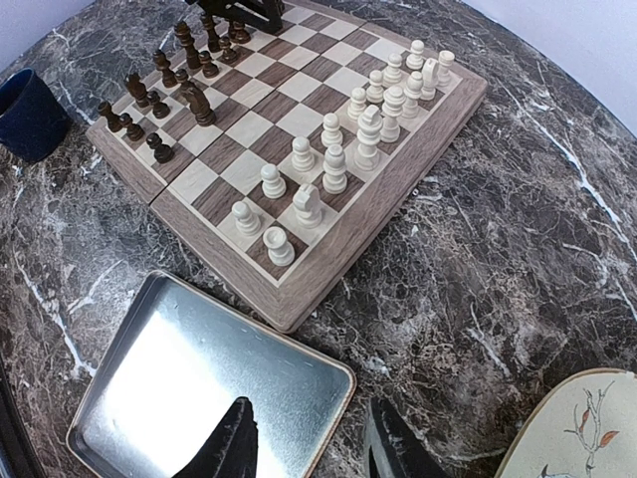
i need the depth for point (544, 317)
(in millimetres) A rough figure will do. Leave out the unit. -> 213
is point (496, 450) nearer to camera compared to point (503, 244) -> Yes.
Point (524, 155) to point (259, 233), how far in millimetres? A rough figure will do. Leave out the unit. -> 246
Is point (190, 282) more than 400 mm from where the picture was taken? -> No.
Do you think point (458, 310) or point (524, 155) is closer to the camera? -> point (458, 310)
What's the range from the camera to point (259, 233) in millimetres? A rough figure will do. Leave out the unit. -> 228
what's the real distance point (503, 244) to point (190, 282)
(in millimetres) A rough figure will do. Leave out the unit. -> 242
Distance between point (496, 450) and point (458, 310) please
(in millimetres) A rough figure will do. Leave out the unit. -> 108
